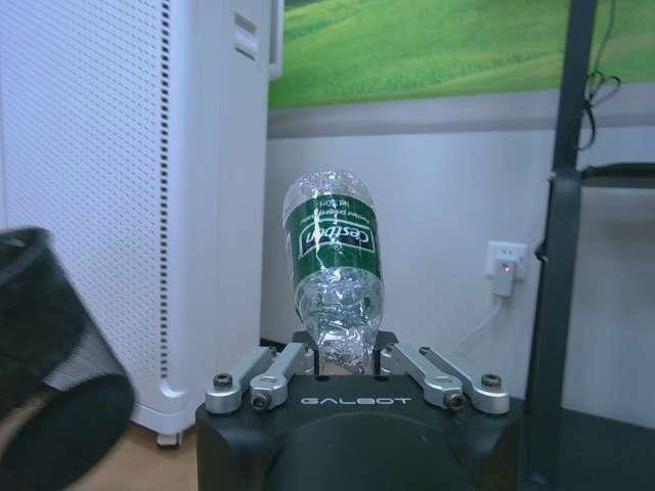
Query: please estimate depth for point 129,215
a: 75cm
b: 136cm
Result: a
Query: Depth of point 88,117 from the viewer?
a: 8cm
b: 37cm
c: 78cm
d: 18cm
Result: c
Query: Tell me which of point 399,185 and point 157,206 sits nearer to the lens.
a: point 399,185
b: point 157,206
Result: b
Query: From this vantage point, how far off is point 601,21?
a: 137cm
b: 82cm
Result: b
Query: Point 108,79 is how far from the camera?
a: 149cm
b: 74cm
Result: b
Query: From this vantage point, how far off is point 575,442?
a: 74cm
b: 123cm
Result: a
